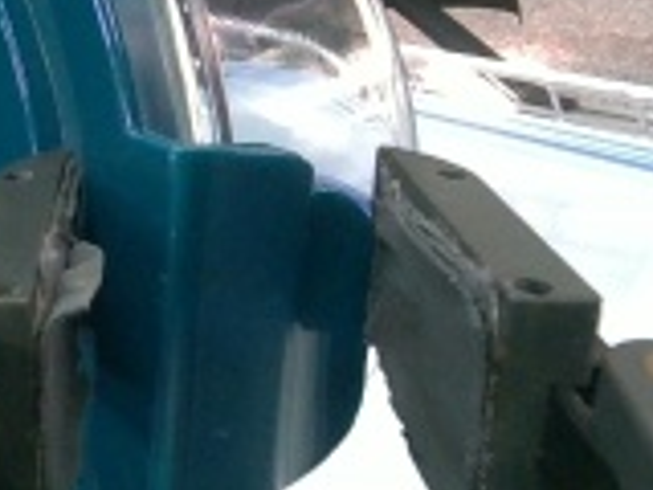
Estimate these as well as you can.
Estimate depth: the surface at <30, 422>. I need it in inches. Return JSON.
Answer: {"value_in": 2.6}
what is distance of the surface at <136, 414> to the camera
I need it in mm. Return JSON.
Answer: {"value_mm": 95}
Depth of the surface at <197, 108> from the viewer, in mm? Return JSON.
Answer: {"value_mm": 93}
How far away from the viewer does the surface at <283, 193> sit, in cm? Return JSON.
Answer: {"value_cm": 9.0}
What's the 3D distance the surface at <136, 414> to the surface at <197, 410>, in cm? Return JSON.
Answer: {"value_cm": 0.7}
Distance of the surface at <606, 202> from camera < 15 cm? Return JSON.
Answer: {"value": false}
